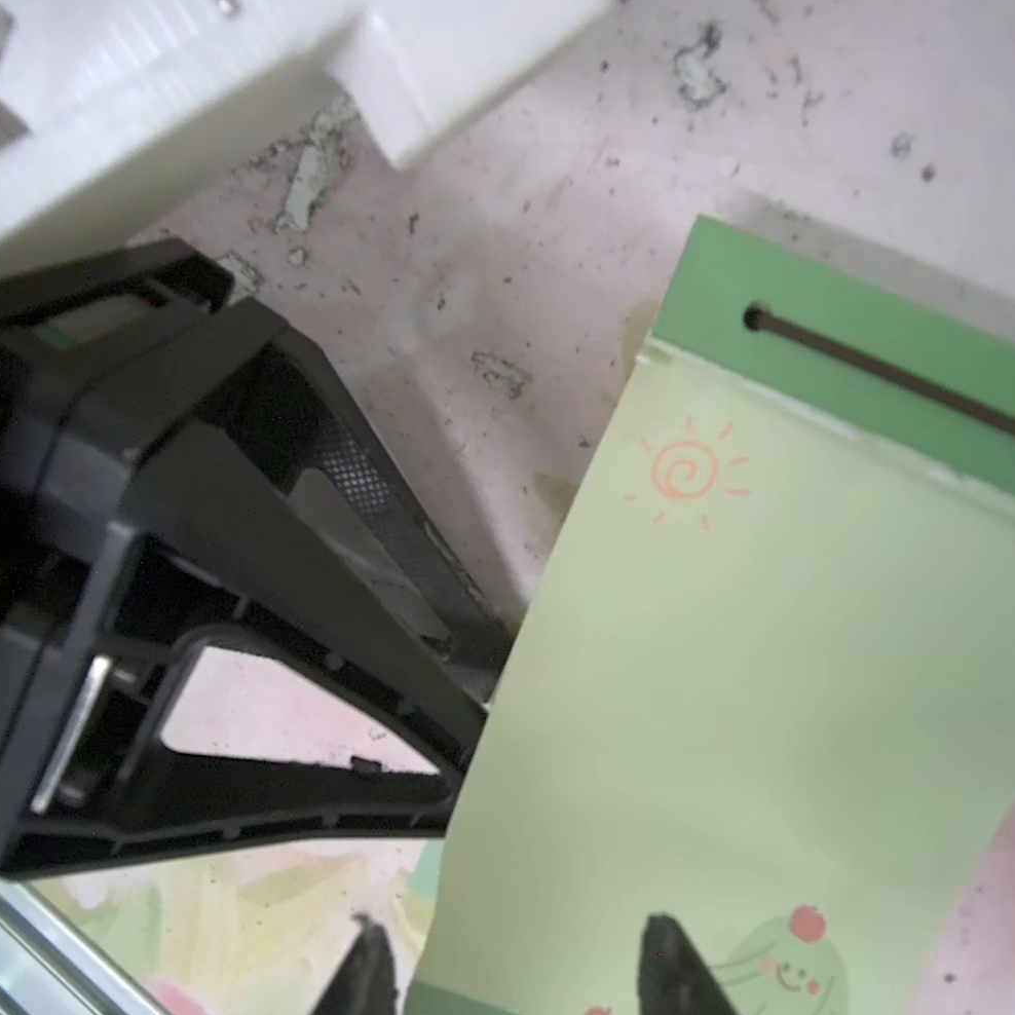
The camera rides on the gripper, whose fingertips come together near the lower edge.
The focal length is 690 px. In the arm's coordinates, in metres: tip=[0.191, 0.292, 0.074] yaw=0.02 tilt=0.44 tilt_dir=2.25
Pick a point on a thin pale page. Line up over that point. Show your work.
Thin pale page: at (823, 639)
Going straight down, the gripper lands at: (592, 780)
Error right in the image ≈ 0.044 m
Error up in the image ≈ 0.036 m
Image right, in the arm's axes = (cos(yaw), sin(yaw)) = (cos(0.02), sin(0.02)) = (1.000, 0.020)
Image up, in the arm's axes = (-sin(yaw), cos(yaw)) = (-0.020, 1.000)
Move = error right * image right + error up * image up = 0.044 * (1.000, 0.020) + 0.036 * (-0.020, 1.000) = (0.043, 0.037) m
Goal = tip + move = (0.191, 0.292) + (0.043, 0.037) = (0.234, 0.329) m
Distance to move = sqrt(0.043^2 + 0.037^2) = 0.057 m
Lined up before moving (within 0.02 m)? 0.057 >= 0.02, so no
